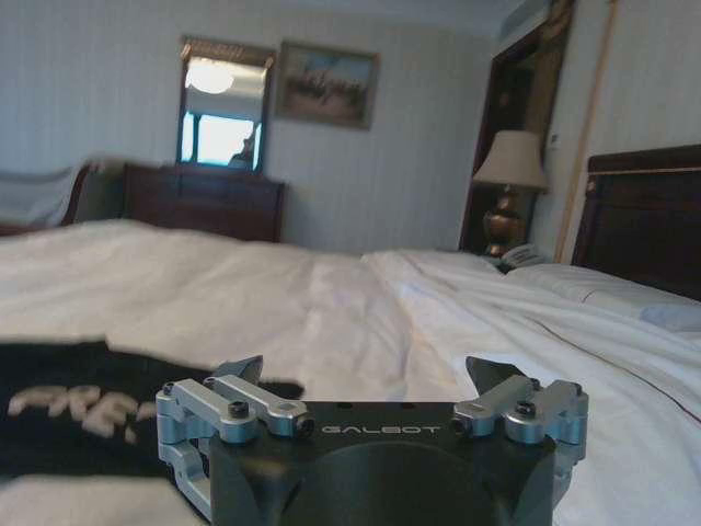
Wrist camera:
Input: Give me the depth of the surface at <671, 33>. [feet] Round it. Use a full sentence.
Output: Measured from the camera, the surface at <671, 33> is 6 feet away.
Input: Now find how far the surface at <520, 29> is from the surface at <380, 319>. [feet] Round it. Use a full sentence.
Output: The segment joining the surface at <380, 319> and the surface at <520, 29> has a length of 10 feet.
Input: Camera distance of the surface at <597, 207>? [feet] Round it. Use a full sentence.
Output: The surface at <597, 207> sits 6 feet from the camera.
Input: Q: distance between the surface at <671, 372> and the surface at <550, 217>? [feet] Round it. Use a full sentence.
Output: A string stretched from the surface at <671, 372> to the surface at <550, 217> would measure 7 feet.
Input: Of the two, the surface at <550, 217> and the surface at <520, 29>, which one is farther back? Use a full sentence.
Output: Of the two, the surface at <550, 217> and the surface at <520, 29>, the farther is the surface at <520, 29>.
